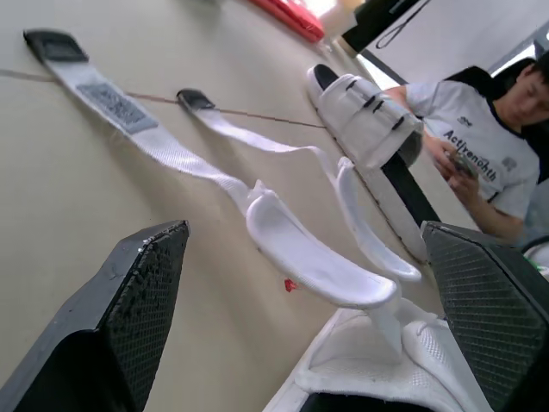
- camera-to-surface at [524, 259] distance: 6.9 centimeters
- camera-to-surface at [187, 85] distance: 22.4 centimeters
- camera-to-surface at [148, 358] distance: 7.1 centimeters
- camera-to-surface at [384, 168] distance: 35.9 centimeters
